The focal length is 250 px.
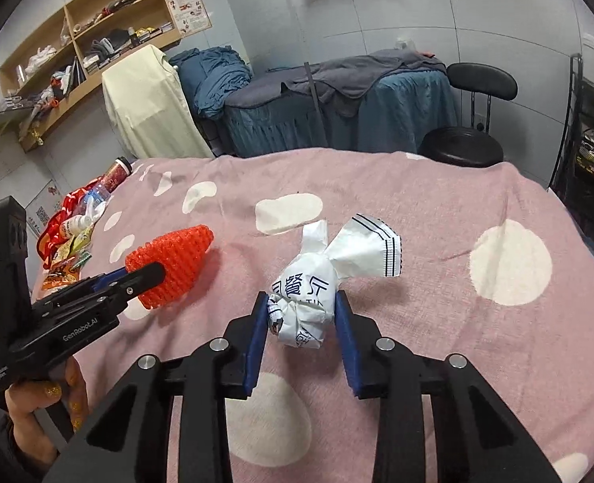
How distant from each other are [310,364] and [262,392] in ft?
0.118

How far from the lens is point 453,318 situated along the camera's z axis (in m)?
0.111

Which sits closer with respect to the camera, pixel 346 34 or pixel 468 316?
pixel 468 316

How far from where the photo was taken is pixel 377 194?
20.7cm

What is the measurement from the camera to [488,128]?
2.337ft

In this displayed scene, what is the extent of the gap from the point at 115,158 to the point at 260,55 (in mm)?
1703

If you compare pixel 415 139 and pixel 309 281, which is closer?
pixel 309 281

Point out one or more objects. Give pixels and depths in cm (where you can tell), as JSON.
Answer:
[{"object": "blue-draped bed", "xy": [337, 108], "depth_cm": 65.2}, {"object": "red bag", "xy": [49, 236]}, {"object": "crumpled white paper wrapper", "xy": [309, 296], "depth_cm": 11.8}, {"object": "red can", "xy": [118, 172], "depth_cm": 68.0}, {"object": "black stool", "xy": [463, 144], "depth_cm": 67.8}]

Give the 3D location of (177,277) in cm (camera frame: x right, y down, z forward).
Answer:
(-9.9, 3.0, 18.4)

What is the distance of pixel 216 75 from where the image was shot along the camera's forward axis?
1.475 m

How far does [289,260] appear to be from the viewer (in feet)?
0.612

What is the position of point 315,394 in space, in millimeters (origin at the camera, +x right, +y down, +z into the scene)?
(10, 87, 119)

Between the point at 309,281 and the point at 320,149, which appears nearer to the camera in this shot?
the point at 309,281

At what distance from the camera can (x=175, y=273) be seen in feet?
0.599

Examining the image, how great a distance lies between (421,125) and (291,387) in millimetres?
877

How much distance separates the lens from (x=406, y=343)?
0.116m

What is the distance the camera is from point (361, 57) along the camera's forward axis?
646mm

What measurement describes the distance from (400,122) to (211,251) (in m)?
0.700
